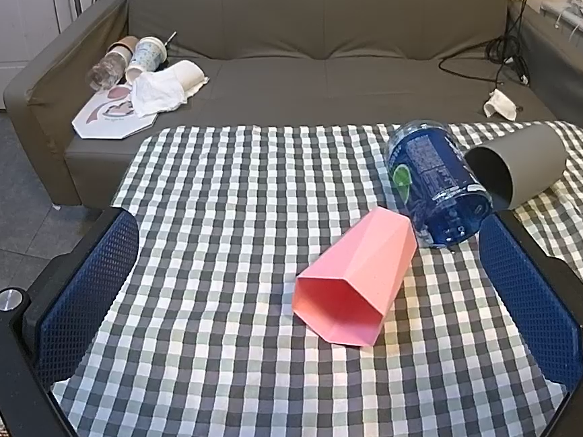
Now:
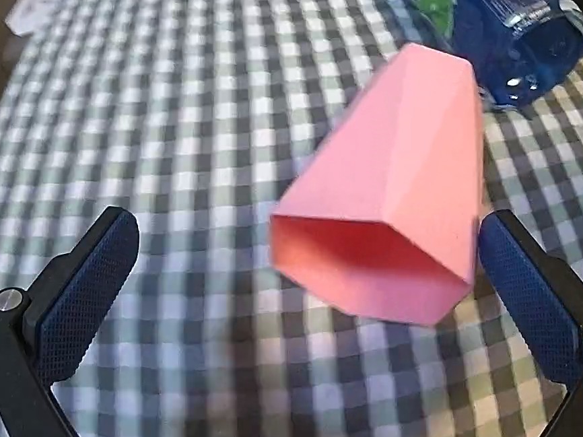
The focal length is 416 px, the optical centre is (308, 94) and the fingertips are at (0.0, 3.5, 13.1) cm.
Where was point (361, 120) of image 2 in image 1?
[344, 243]
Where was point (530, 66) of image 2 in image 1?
[461, 221]
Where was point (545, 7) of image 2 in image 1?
[458, 190]
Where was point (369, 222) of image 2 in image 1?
[339, 281]
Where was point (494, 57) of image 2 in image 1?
[429, 217]
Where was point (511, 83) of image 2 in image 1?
[447, 231]
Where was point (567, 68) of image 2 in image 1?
[485, 222]
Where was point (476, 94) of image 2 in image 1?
[413, 236]
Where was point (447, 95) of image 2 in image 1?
[389, 234]
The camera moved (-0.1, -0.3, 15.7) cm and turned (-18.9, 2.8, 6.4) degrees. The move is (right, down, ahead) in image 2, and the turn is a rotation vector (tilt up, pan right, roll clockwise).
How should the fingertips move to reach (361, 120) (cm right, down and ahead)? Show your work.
Same point in image 1: (344, 243)
Lens distortion: too large to triangulate
Depth ~ 13.6 cm
Right of the camera = (x - centre x) * depth / focal length = (361 - 308) * 13.6 / 416 = 1.7 cm
Down from the camera = (y - centre y) * depth / focal length = (120 - 94) * 13.6 / 416 = 0.8 cm
Offset = (right, down, depth) - fingertips = (1.7, 0.8, 13.6) - (0.0, 3.5, 13.1) = (1.7, -2.7, 0.5) cm
If I closed now, would that point be between the fingertips? no
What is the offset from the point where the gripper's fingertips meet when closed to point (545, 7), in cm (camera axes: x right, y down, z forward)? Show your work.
Same point in image 1: (458, 190)
Lens distortion: too large to triangulate
Depth ~ 15.7 cm
Right of the camera ~ 10.4 cm
Down from the camera ~ -3.8 cm
Offset = (right, down, depth) - fingertips = (10.4, -3.8, 15.7) - (0.0, 3.5, 13.1) = (10.4, -7.3, 2.6) cm
If I closed now, would that point be between the fingertips? no
